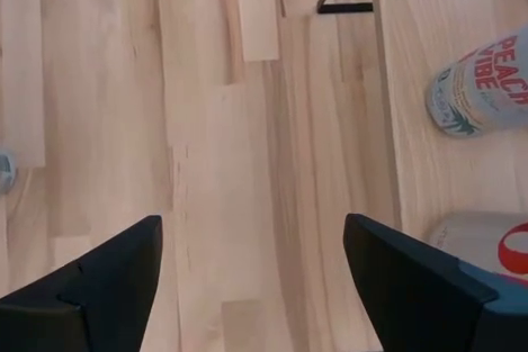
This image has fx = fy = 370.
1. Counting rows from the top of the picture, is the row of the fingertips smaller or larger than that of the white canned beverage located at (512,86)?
larger
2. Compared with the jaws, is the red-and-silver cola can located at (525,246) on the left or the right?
right
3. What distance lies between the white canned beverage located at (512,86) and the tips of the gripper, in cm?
17.7
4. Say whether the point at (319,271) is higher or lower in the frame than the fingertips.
lower
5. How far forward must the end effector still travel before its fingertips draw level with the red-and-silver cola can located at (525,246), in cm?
5.9
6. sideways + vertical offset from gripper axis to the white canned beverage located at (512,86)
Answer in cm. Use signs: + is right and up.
[14.3, 2.8]
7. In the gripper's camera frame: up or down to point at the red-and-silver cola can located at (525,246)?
down
